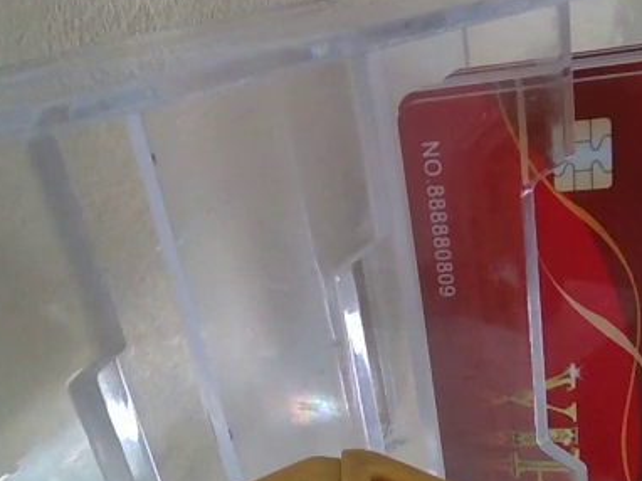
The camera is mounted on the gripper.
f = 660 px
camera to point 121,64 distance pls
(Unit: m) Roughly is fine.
0.10 meters
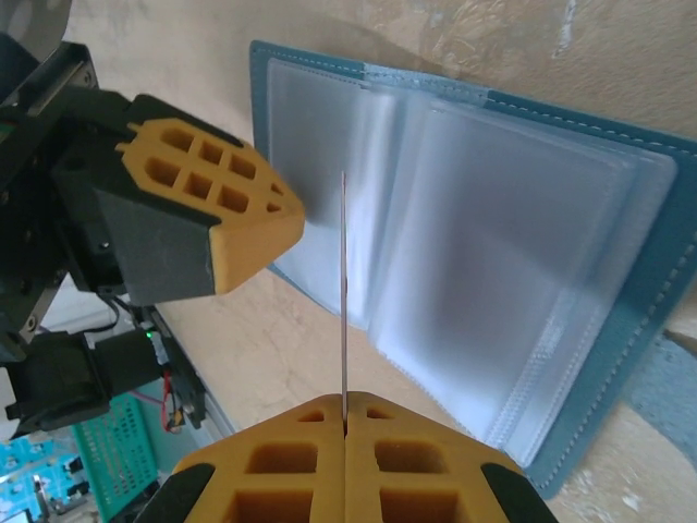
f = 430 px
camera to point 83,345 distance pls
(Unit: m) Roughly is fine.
0.42 meters
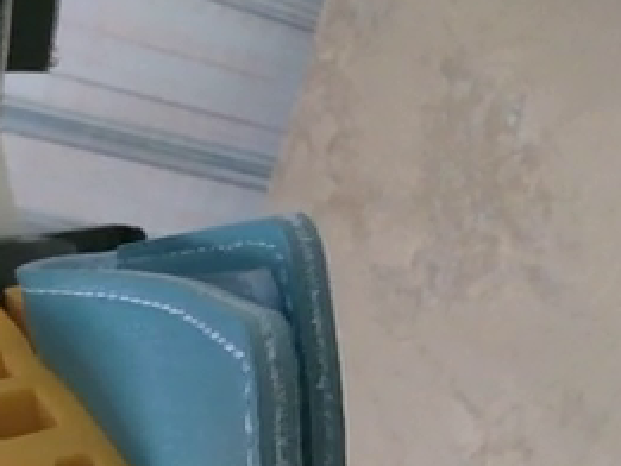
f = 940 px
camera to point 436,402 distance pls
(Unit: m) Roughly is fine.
0.41 meters
